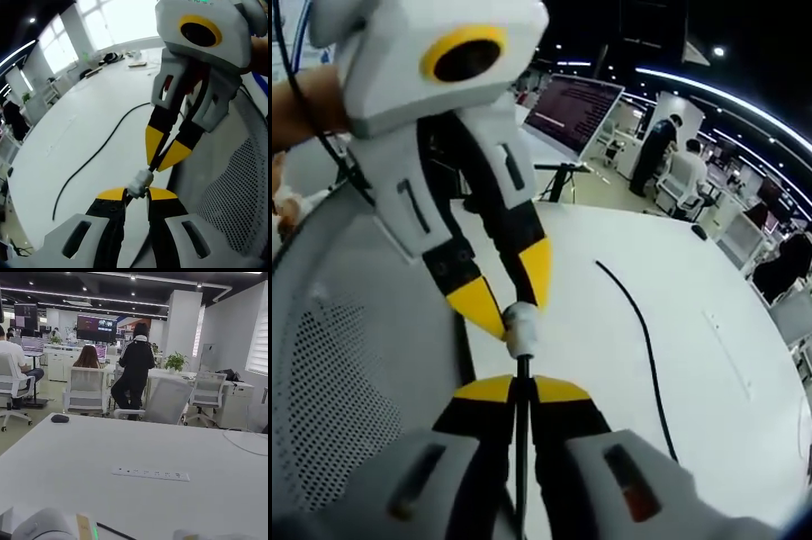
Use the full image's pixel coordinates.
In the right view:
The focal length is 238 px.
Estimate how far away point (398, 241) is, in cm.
9.0
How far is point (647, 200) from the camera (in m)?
3.441
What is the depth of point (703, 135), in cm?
402.4
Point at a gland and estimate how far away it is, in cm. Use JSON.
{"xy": [520, 324], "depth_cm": 12.5}
